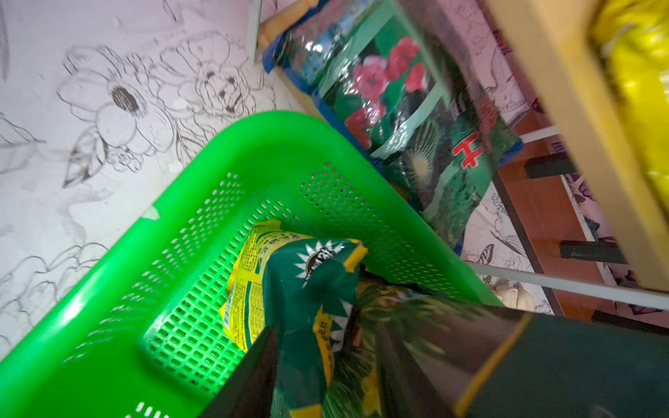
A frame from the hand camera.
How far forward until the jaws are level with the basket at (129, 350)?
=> 5.7cm
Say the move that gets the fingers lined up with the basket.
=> 16.3cm left and 9.6cm down
